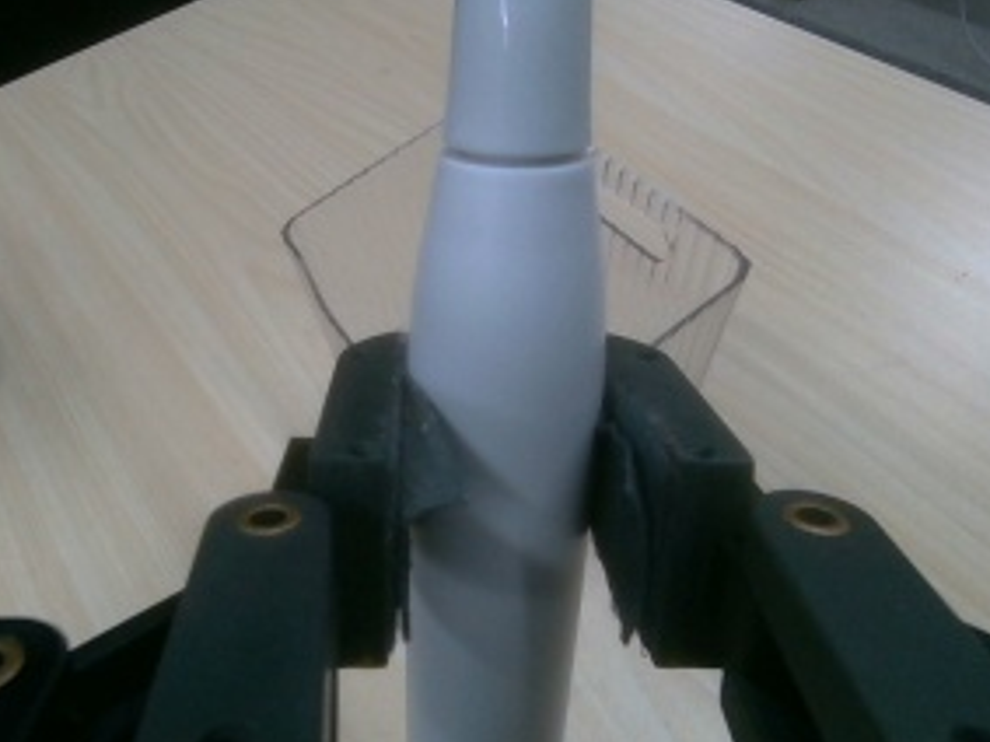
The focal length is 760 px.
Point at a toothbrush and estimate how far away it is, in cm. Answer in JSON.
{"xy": [505, 337], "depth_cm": 8.2}
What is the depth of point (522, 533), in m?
0.089
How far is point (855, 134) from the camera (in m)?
0.393
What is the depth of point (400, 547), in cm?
7.7
